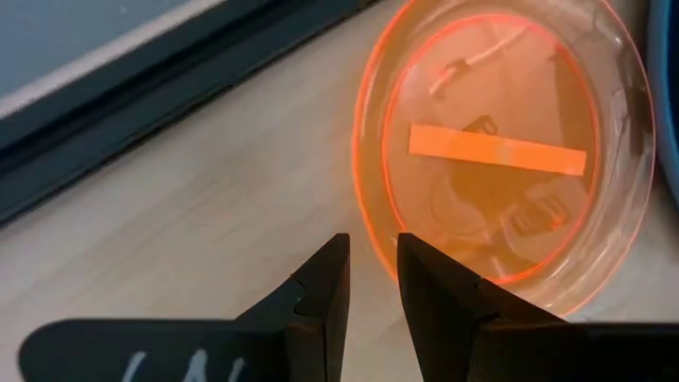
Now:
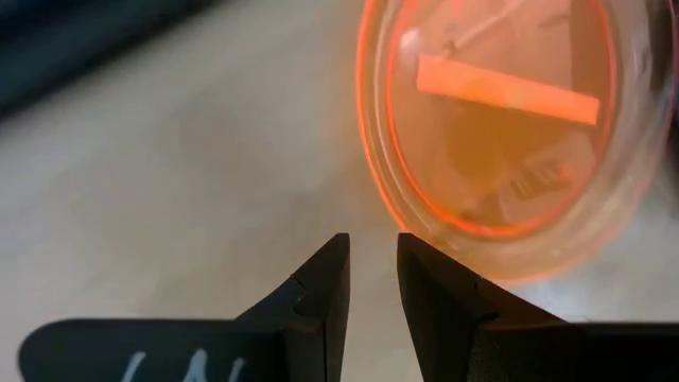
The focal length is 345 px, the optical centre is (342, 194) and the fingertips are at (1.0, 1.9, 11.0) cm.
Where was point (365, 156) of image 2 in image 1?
[361, 211]
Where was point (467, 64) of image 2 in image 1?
[457, 130]
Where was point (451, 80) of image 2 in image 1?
[443, 144]
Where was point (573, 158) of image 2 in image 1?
[563, 209]
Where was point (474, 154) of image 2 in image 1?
[467, 207]
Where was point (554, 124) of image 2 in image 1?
[544, 175]
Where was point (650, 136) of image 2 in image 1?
[635, 191]
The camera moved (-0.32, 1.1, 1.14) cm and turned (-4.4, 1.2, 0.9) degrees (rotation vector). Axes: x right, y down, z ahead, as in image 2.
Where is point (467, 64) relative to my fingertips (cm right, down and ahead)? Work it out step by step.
Same point in image 1: (457, 130)
Lens distortion: small
Without the rotation = (457, 130) rotated by (4.4, -1.2, -0.9) degrees = (450, 101)
Disparity in y = 101 - 64 = 37 px
Pixels from centre = 101 - 194 = -93 px
Depth = (focal length · move down - pixels from centre · move ahead) / disparity = (345 · 1.1 - (-93) · 1.14) / 37 = (379.5 - (-106.02)) / 37 = 485.52 / 37 = 13.1 cm
Right of the camera = (x - centre x) · depth / focal length = (467 - 342) · 13.1 / 345 = 4.7 cm
Down from the camera = (y - centre y) · depth / focal length = (64 - 194) · 13.1 / 345 = -4.9 cm
Offset = (right, down, depth) - fingertips = (4.7, -4.9, 13.1) - (1.0, 1.9, 11.0) = (3.7, -6.8, 2.1) cm
If I closed now, would that point be between the fingertips? no
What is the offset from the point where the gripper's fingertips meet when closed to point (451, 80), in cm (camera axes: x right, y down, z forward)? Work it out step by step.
Same point in image 1: (443, 144)
Lens distortion: small
Without the rotation = (443, 144) rotated by (4.4, -1.2, -0.9) degrees = (436, 115)
Disparity in y = 115 - 80 = 35 px
Pixels from centre = 115 - 194 = -79 px
Depth = (focal length · move down - pixels from centre · move ahead) / disparity = (345 · 1.1 - (-79) · 1.14) / 35 = (379.5 - (-90.06)) / 35 = 469.56 / 35 = 13.4 cm
Right of the camera = (x - centre x) · depth / focal length = (451 - 342) · 13.4 / 345 = 4.2 cm
Down from the camera = (y - centre y) · depth / focal length = (80 - 194) · 13.4 / 345 = -4.4 cm
Offset = (right, down, depth) - fingertips = (4.2, -4.4, 13.4) - (1.0, 1.9, 11.0) = (3.2, -6.3, 2.4) cm
If I closed now, would that point be between the fingertips? no
